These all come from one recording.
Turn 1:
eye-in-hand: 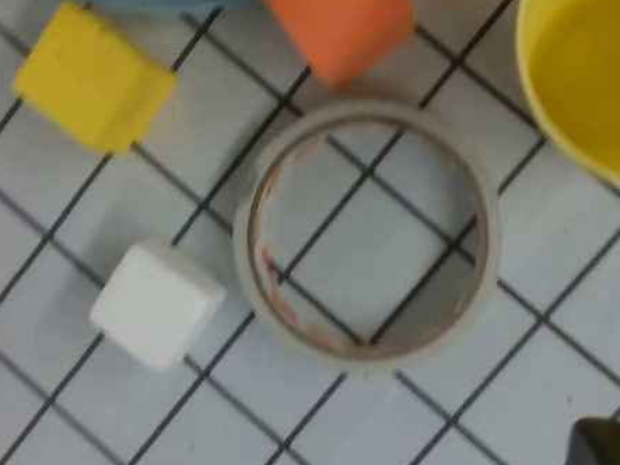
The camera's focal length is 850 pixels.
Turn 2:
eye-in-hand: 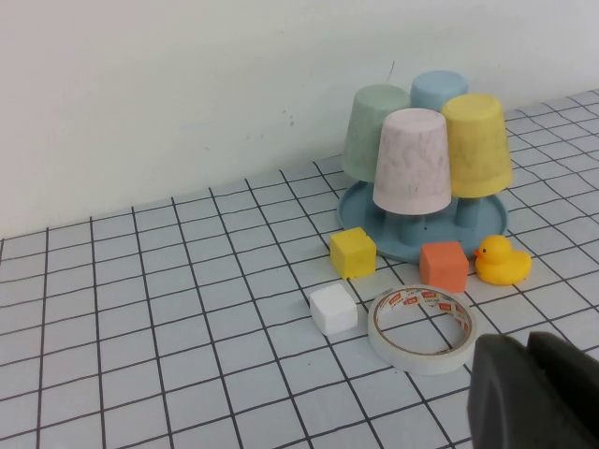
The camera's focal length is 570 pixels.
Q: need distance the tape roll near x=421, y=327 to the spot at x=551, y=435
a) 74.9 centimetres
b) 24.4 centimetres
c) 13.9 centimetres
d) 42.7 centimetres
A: d
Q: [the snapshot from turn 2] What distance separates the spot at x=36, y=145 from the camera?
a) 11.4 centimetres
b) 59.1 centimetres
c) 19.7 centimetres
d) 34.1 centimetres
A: b
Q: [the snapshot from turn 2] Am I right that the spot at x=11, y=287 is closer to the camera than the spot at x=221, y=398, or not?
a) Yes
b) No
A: b
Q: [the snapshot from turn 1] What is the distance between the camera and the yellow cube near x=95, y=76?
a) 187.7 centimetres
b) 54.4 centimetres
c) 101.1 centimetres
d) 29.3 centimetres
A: d
